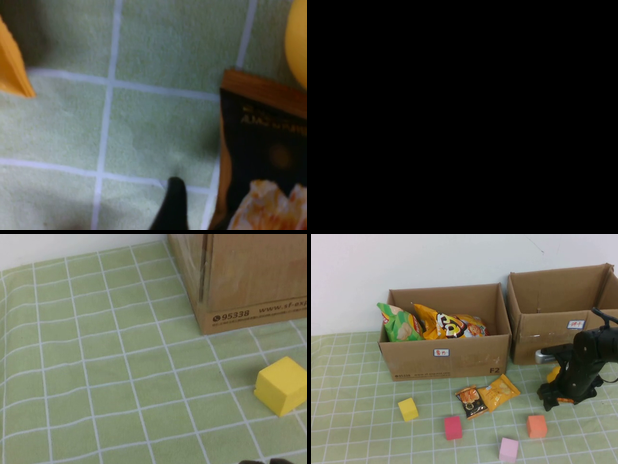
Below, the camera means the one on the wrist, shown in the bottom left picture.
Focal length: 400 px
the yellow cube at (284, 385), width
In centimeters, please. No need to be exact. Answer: around 5 centimeters
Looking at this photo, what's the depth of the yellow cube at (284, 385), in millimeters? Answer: around 376 millimeters
